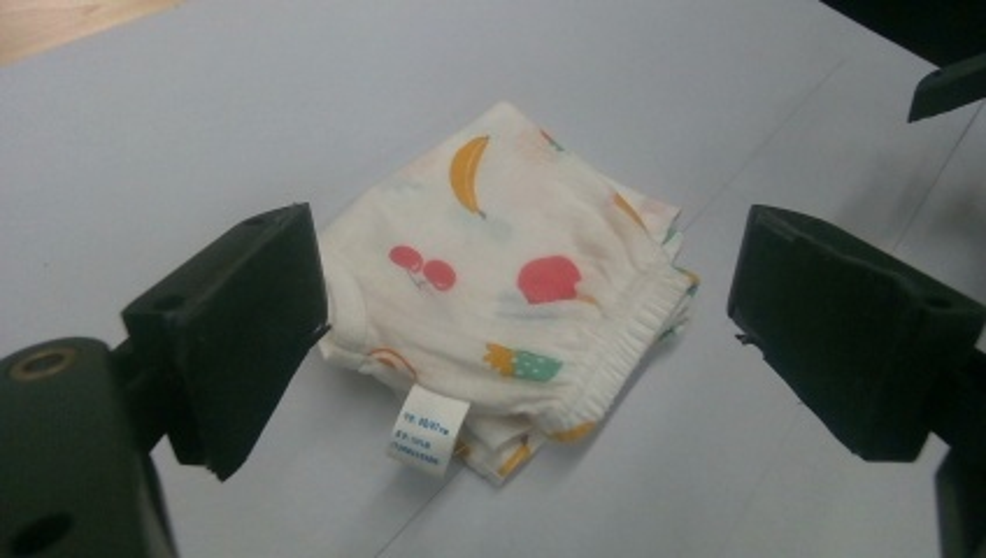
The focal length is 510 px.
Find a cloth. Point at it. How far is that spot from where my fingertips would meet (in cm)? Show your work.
Where the fingertips would meet: pixel (515, 257), depth ~ 10.8 cm
Cloth: pixel (508, 284), depth ~ 22.2 cm
Ahead = object depth - fingertip depth = 22.2 - 10.8 = 11.4 cm
Right of the fingertips ~ 0.2 cm
Down from the fingertips ~ 0.7 cm
Distance = sqrt(ahead**2 + right**2 + down**2) = sqrt(11.4**2 + 0.2**2 + 0.7**2) = 11.4 cm
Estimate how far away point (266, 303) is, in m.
0.081
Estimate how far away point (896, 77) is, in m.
0.368
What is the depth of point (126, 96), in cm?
25.4
